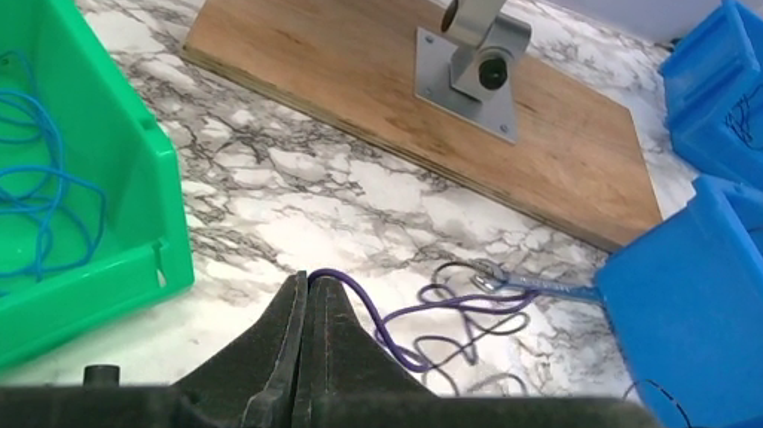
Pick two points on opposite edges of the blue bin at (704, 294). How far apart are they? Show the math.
Physical size ≈ 15.5 cm
Opposite edges: (704, 177), (704, 425)
Size in pixels = 425 - 177 = 248 px
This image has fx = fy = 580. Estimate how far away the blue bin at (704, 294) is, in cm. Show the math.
Depth = focal length × physical size / size in pixels = 580 × 15.5 / 248 = 36.2 cm
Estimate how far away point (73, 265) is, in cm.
27.0
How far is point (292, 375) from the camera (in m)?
0.09
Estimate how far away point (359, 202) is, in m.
0.39
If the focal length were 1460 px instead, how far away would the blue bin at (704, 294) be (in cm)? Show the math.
Depth = focal length × physical size / size in pixels = 1460 × 15.5 / 248 = 91.2 cm
